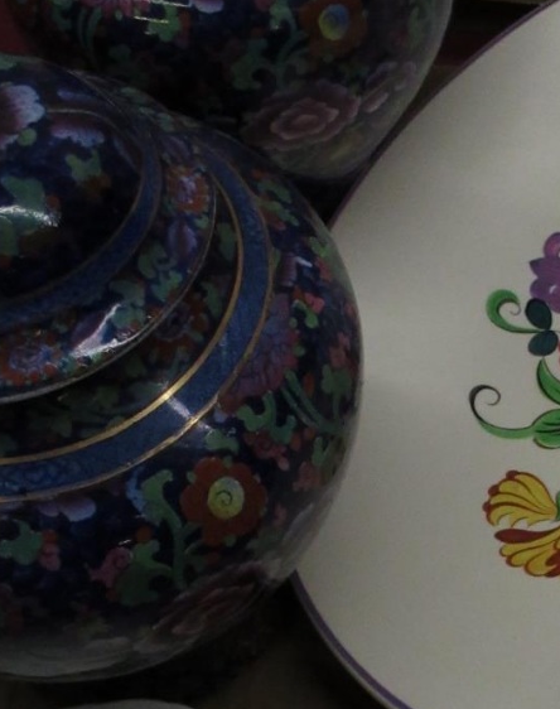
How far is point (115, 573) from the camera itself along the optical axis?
46 centimetres

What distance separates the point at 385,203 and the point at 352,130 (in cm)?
10

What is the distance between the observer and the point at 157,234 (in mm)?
454

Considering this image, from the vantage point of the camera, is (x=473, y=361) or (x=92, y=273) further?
(x=473, y=361)

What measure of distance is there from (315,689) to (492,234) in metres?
0.27

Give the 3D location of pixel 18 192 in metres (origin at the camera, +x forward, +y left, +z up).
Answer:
(0.43, 0.08, 0.05)

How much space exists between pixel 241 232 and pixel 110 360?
0.09 meters

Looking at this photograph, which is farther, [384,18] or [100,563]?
[384,18]

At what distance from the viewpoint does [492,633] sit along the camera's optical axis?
2.00ft

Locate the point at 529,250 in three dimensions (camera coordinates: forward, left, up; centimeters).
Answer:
(75, -14, 6)

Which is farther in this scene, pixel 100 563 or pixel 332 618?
pixel 332 618

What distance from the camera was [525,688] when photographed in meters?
0.58

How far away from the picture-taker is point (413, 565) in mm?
640

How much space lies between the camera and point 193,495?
0.46 meters

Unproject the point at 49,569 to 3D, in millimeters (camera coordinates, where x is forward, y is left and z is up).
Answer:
(459, 78, -73)

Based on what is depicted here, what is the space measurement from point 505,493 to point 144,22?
0.28 meters

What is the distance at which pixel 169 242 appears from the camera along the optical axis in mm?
456

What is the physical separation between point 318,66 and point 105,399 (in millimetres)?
234

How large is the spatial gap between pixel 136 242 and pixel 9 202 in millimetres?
43

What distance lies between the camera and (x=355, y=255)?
77cm

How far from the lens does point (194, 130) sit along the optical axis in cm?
54
